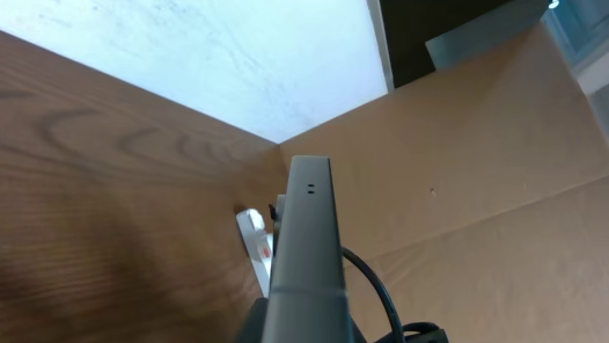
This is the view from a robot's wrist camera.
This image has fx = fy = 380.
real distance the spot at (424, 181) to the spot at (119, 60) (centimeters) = 78.1
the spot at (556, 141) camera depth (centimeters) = 90.8
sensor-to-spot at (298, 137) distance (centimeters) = 113.9
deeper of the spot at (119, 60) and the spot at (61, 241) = spot at (119, 60)
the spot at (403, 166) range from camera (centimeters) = 102.8
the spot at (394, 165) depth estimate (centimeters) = 103.6
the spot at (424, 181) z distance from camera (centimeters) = 100.8
